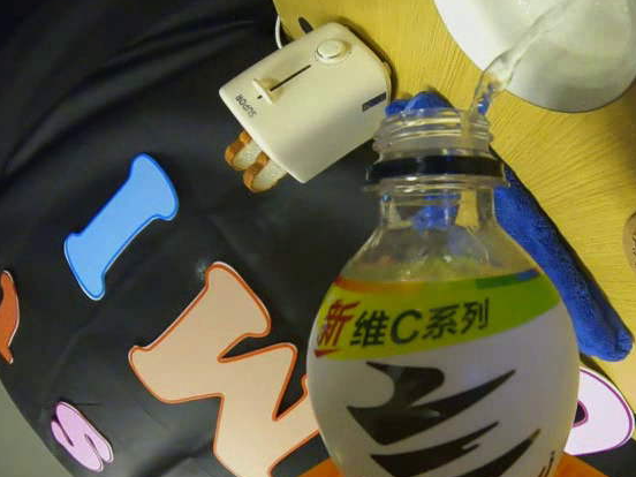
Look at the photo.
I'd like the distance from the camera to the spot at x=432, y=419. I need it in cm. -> 6.3
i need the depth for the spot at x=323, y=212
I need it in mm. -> 711
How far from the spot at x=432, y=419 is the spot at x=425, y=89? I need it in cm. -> 42.5
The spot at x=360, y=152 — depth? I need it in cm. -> 72.1
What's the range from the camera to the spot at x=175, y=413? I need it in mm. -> 676
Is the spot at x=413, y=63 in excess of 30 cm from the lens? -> yes
